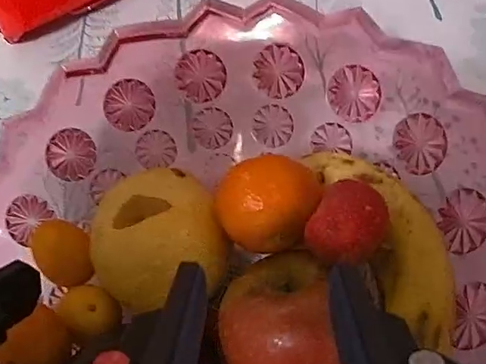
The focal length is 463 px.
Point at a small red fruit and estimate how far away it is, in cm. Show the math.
Location: (345, 219)
Edges: (330, 262), (370, 185)
Apparent size = sqrt((370 - 330)^2 + (262 - 185)^2) = 87 px
True size ≈ 3.3 cm
Distance = focal length * true size / apparent size = 463 * 3.3 / 87 = 17.6 cm
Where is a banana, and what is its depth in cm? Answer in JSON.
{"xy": [415, 240], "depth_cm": 17.8}
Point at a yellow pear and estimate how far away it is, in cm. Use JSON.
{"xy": [153, 232], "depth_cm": 18.9}
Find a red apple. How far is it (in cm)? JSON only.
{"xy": [283, 334], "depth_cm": 16.7}
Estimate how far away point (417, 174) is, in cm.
21.5
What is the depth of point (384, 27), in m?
0.306
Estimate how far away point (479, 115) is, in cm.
19.0
